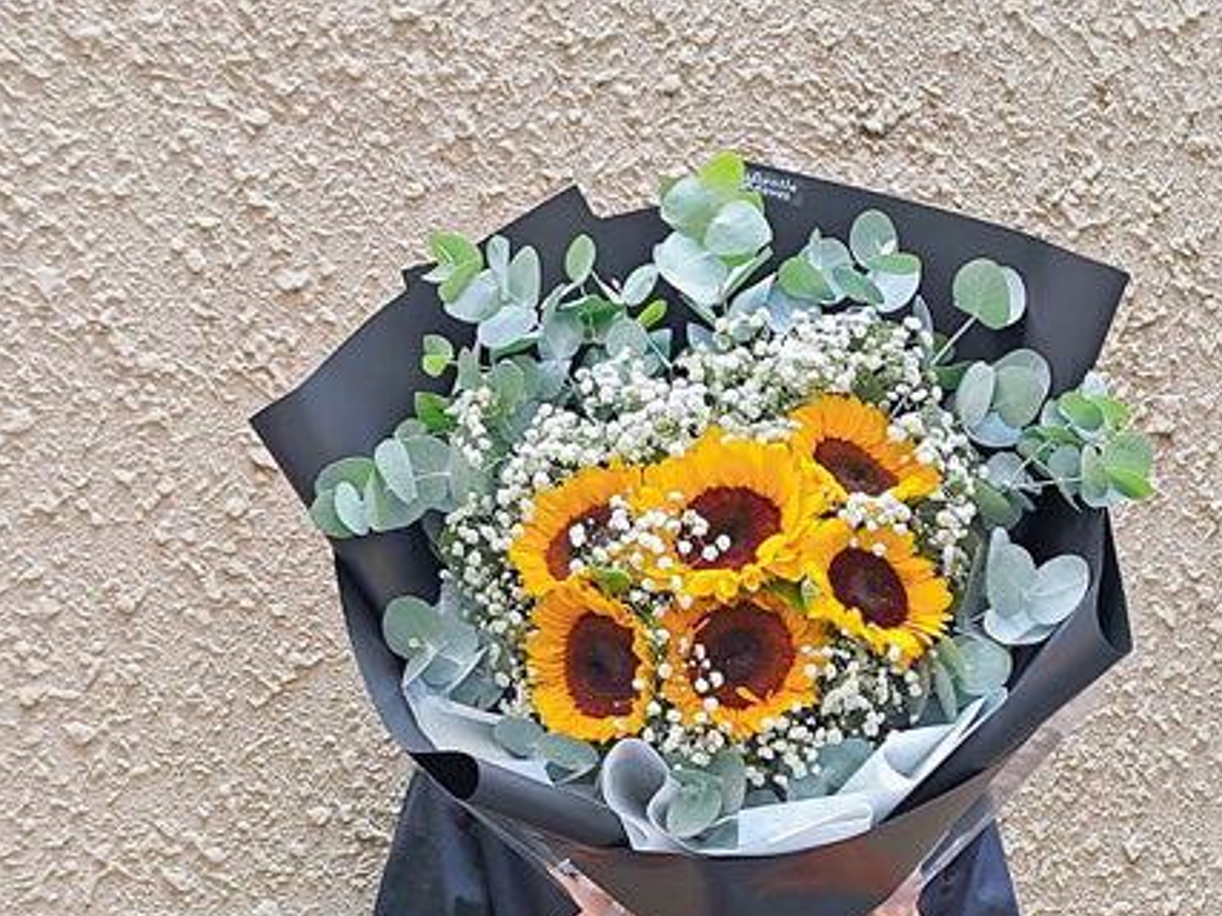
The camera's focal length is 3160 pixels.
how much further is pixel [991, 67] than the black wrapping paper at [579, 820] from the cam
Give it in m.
0.75
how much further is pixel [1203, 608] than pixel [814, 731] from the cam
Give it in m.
0.79
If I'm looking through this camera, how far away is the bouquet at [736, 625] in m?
1.93
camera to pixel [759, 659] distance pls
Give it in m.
1.93
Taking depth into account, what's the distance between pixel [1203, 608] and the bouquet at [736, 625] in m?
0.92
